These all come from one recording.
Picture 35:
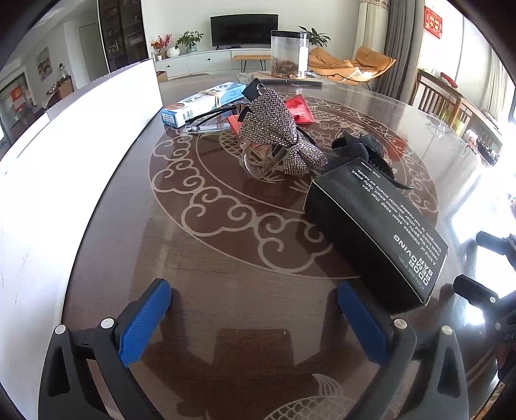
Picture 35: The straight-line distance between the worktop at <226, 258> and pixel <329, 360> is 0.093 m.
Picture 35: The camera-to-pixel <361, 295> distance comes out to 0.089 m.
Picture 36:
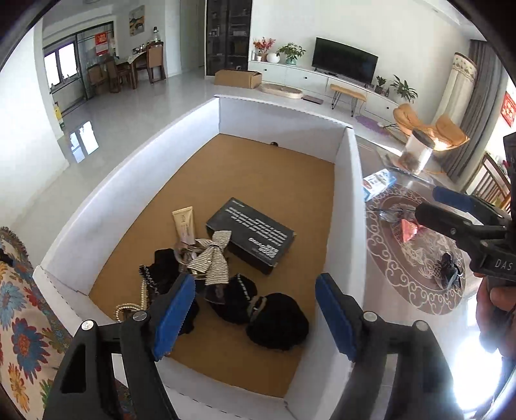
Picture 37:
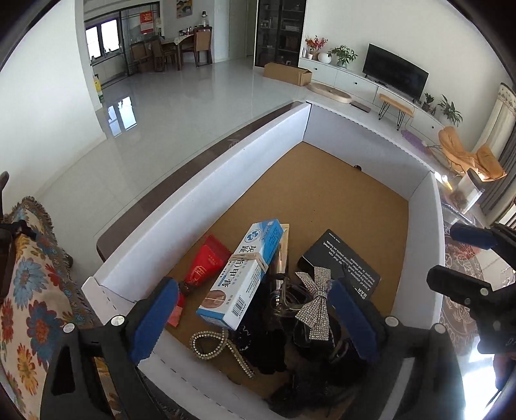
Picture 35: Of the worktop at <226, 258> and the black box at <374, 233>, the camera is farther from the worktop.
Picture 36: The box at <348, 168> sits 0.260 m from the camera.
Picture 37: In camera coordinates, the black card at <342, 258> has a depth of 0.222 m.
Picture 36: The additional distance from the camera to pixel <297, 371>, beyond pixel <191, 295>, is 0.069 m.
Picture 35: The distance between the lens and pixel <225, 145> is 0.203 m.
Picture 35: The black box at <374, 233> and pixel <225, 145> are 0.171 m apart.
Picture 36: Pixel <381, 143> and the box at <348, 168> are 2.024 m apart.
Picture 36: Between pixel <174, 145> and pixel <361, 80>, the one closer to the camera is pixel <174, 145>.
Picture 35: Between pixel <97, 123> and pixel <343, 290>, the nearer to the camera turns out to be pixel <343, 290>.
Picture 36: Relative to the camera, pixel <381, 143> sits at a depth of 1.663 m.
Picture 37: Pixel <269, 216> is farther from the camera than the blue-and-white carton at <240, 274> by 0.119 m.
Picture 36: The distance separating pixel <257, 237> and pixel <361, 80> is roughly 3.017 m.
